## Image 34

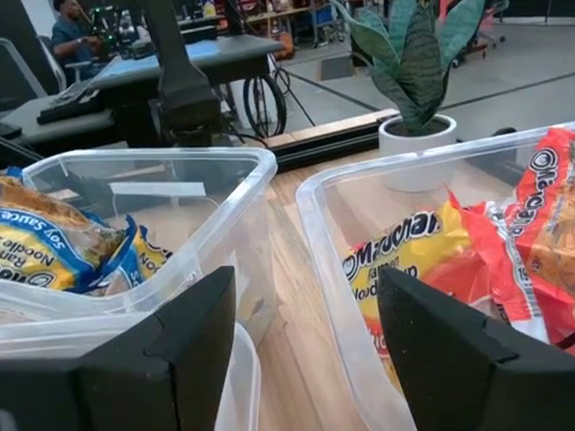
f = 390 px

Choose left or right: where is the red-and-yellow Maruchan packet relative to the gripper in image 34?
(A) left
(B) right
B

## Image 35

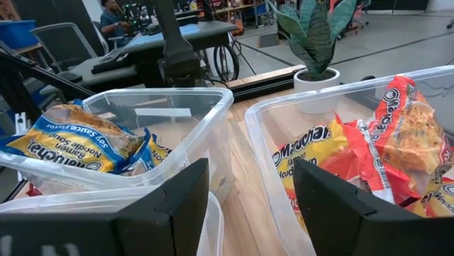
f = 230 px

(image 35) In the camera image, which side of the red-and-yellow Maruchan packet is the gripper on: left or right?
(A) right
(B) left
B

